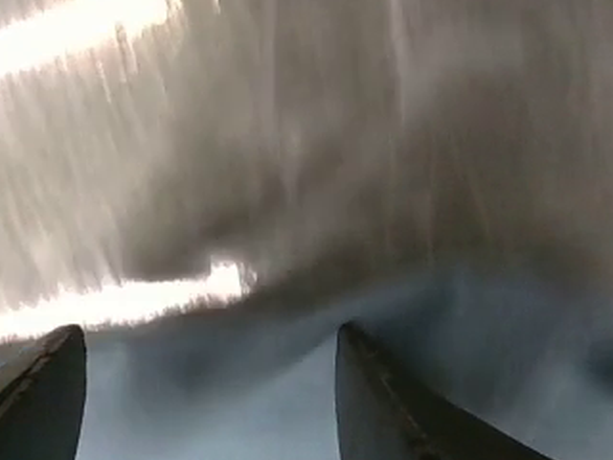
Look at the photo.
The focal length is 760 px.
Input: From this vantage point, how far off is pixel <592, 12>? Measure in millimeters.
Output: 134 mm or so.
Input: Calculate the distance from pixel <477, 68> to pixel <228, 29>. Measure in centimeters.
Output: approx 4.6 cm
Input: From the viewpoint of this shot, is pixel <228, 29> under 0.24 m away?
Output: Yes.
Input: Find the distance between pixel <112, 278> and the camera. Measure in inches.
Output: The depth is 6.4 in.
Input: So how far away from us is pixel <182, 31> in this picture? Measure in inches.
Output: About 5.5 in from the camera.
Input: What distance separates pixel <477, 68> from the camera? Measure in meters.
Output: I'd say 0.139 m.
